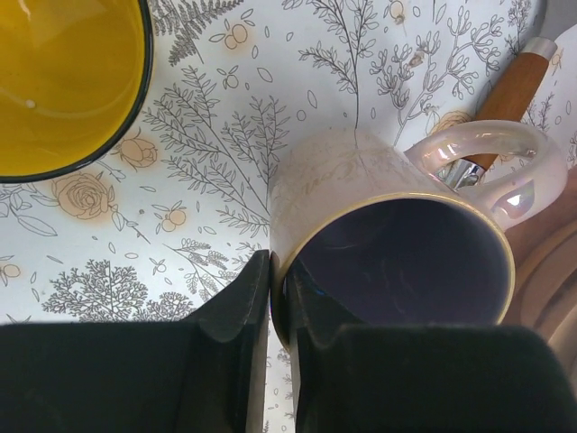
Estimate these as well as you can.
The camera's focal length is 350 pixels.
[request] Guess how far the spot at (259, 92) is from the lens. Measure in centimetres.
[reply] That's 20.0 centimetres.
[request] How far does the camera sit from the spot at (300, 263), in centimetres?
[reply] It's about 12.7 centimetres away.
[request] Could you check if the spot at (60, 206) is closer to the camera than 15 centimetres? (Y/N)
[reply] N
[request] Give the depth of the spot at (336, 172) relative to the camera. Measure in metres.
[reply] 0.144 metres, roughly.
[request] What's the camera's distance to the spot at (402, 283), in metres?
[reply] It's 0.179 metres away.
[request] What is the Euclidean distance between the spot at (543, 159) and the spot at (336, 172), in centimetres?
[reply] roughly 7.8 centimetres
